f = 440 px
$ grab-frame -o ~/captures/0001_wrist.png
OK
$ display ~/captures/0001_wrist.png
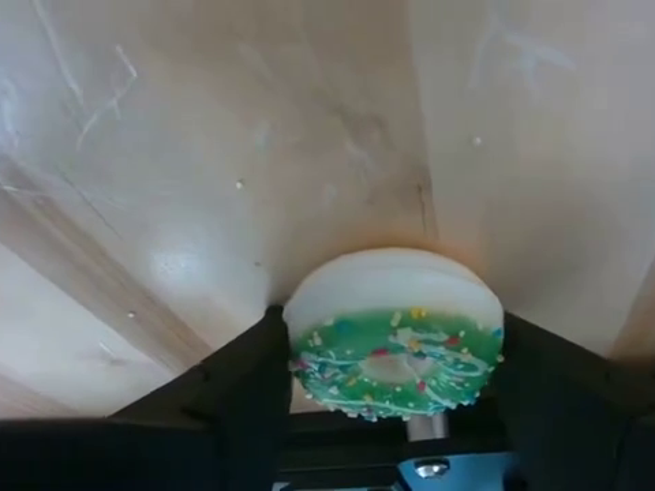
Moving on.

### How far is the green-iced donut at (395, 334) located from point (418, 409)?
2.8 cm

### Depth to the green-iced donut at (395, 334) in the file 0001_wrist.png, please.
8.5 cm

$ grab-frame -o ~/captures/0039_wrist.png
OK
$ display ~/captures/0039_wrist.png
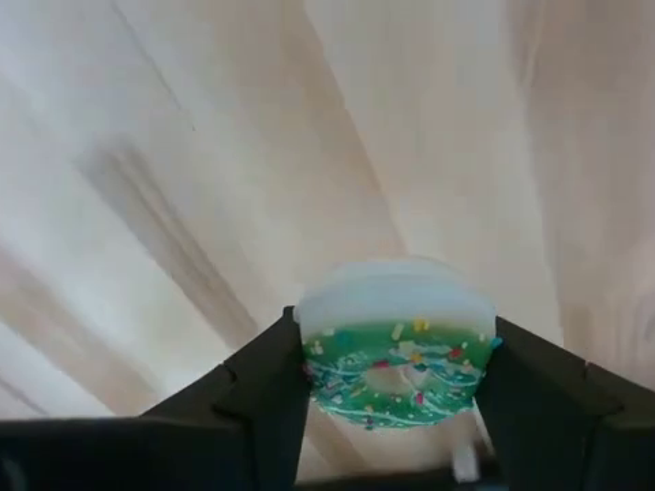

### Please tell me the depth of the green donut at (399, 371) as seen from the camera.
8.6 cm

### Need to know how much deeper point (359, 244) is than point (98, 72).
2.5 cm

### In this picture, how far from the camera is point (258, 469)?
6.3 cm

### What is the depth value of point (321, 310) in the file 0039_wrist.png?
8.8 cm

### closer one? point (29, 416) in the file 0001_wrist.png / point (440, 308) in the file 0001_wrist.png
point (440, 308) in the file 0001_wrist.png

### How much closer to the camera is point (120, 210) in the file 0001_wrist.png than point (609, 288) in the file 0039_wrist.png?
6.1 cm

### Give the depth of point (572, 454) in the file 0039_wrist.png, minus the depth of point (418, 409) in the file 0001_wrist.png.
-3.9 cm

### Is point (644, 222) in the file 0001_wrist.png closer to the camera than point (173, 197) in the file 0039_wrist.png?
yes

